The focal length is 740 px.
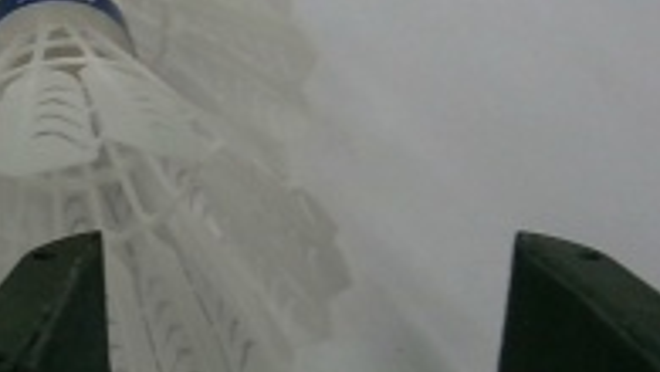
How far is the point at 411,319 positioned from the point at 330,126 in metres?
0.04

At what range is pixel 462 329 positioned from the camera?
12.9 centimetres

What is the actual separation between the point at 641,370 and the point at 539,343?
0.70 inches

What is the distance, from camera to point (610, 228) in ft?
0.48

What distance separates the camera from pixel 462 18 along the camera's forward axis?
175 millimetres

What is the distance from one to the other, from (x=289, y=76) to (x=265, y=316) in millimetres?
56

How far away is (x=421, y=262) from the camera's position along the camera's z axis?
0.14m

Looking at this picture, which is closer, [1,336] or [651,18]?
[1,336]

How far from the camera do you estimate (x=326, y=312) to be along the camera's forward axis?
12.8cm

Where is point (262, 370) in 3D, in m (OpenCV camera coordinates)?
(-0.011, 0.031, 0.120)

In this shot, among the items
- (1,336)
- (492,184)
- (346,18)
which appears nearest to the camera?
(1,336)

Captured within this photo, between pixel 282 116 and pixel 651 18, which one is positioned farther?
pixel 651 18

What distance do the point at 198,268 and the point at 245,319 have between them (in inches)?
0.76

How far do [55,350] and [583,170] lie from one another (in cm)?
11.6

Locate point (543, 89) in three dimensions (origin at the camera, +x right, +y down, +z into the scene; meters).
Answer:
(0.045, -0.020, 0.165)

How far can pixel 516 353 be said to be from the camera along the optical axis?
0.10 metres

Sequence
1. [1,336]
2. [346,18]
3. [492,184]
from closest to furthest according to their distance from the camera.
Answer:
[1,336], [492,184], [346,18]

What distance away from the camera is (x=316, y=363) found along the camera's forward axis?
122 millimetres

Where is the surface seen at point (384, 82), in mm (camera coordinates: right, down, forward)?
(11, -22, 161)

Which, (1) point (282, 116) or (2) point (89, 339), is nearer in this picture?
(2) point (89, 339)

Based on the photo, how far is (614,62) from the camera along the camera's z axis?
17.3 centimetres

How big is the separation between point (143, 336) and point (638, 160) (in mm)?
105

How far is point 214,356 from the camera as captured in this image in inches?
4.69
